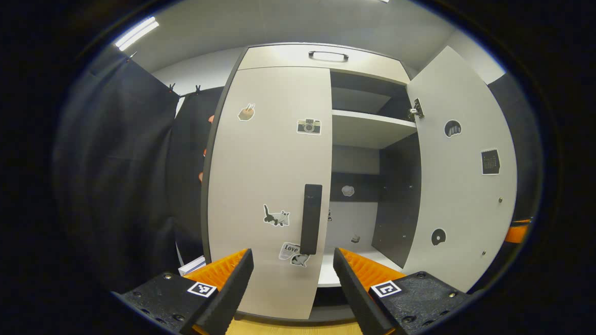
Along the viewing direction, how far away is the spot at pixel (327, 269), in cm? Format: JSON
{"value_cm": 38.2}

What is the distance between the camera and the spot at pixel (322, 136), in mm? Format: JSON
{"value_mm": 321}

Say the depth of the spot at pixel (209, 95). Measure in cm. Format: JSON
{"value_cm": 93.0}

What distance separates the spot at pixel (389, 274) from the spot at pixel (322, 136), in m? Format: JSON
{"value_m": 0.291}

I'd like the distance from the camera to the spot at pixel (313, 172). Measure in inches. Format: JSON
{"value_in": 12.2}

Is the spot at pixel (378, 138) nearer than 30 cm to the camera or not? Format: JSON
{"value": false}

